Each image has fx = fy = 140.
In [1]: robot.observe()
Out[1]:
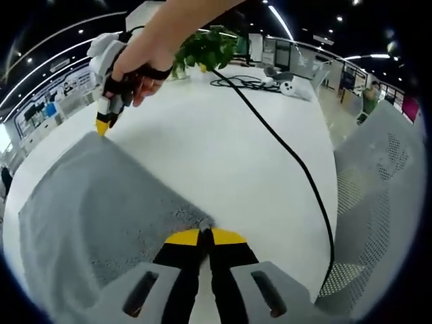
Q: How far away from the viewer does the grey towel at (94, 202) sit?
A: About 140 millimeters.
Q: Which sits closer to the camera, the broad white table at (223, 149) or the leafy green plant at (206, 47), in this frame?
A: The broad white table.
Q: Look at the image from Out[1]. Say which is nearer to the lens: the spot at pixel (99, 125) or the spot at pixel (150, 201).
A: The spot at pixel (150, 201).
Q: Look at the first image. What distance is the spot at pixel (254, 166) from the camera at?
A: About 186 millimeters.
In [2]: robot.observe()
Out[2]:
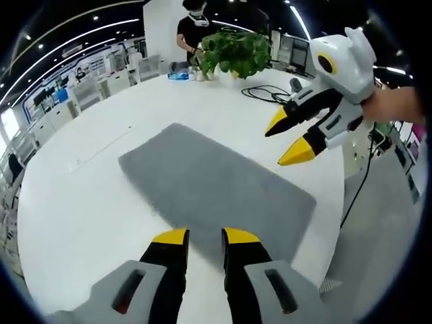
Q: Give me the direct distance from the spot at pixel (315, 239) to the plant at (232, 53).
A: About 691 millimeters.
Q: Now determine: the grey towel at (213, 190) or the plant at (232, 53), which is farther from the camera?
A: The plant.
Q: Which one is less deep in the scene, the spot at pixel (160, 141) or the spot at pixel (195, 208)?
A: The spot at pixel (195, 208).
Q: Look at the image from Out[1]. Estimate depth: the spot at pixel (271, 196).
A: About 152 millimeters.
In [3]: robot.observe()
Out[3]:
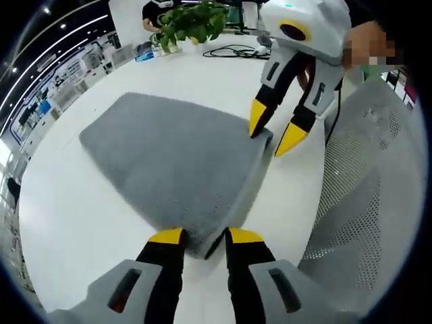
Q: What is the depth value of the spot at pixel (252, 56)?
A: About 424 millimeters.
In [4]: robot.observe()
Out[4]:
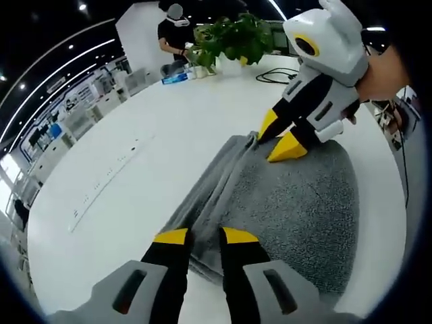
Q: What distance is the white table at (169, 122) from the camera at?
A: About 330 millimeters.
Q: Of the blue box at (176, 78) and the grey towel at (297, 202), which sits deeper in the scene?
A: The blue box.
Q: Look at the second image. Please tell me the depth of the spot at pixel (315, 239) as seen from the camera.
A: About 168 millimeters.
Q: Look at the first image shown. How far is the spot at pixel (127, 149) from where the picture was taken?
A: About 228 millimeters.
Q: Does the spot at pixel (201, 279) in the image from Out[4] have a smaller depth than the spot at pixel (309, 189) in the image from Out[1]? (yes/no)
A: Yes.
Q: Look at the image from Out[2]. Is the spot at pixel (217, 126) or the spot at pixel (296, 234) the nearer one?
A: The spot at pixel (296, 234).
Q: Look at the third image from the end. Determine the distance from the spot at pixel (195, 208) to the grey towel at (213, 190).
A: About 44 millimeters.
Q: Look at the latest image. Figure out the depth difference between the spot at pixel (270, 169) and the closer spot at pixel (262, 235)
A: About 48 millimeters.
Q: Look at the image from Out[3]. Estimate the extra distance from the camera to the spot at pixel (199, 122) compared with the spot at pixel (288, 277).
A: About 158 millimeters.
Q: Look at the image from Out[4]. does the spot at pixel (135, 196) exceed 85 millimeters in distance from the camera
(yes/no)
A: Yes.
